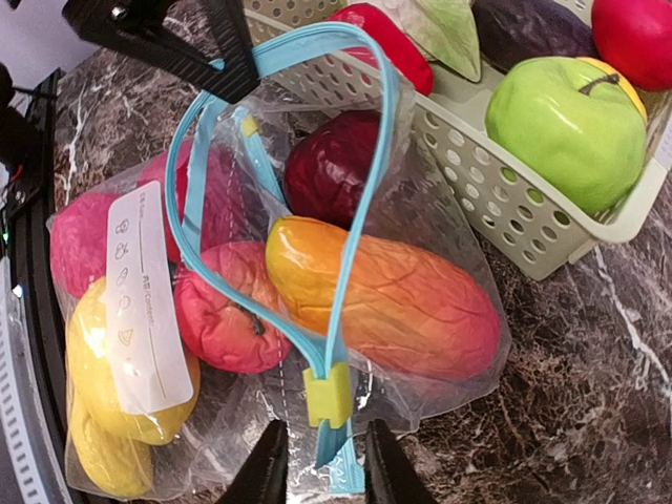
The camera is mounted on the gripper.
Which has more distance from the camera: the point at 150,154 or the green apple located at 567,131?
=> point at 150,154
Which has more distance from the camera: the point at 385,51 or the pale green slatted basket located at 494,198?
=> point at 385,51
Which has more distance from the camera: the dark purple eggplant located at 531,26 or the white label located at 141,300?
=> dark purple eggplant
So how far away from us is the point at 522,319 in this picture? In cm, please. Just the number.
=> 18.1
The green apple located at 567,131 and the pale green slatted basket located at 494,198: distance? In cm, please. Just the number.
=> 5.7
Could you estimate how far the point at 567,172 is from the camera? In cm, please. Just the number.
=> 11.5
